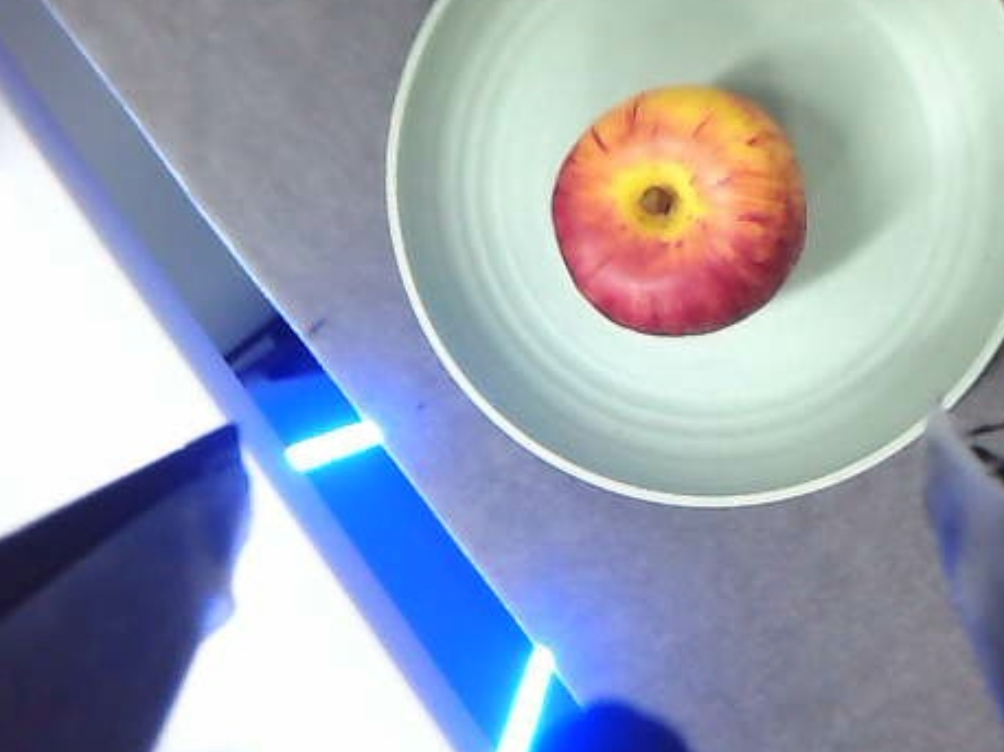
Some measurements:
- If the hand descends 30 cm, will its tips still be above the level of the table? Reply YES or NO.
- NO
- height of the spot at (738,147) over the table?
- 6.5 cm
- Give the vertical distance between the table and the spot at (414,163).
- 1.9 cm
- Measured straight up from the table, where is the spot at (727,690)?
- 0.0 cm
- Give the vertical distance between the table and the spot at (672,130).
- 6.4 cm
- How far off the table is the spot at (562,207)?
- 6.0 cm
